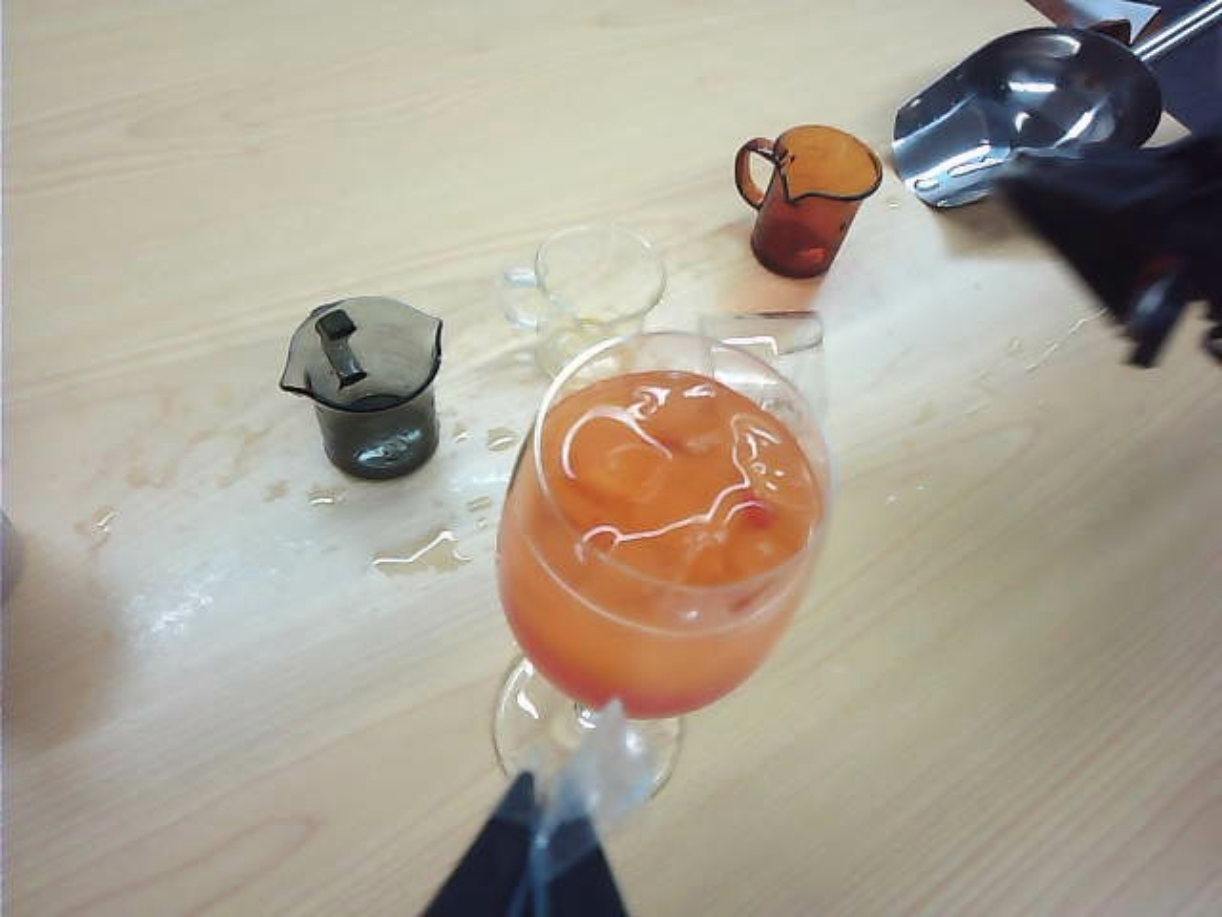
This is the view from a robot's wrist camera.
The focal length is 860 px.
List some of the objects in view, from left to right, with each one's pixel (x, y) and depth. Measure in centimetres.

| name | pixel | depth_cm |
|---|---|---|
| wine glass | [663, 526] | 17.0 |
| amber glass pitcher | [821, 174] | 47.3 |
| metal ice scoop | [1053, 86] | 57.8 |

